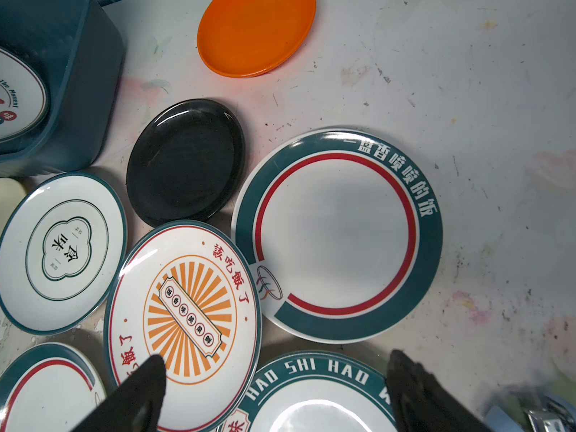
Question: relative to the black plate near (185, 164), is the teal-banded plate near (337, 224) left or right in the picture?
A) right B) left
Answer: A

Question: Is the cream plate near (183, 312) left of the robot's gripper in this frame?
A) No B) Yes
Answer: B

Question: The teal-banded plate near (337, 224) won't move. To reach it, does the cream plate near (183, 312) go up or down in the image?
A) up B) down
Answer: A

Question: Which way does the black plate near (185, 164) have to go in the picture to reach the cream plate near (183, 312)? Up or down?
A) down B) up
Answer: A

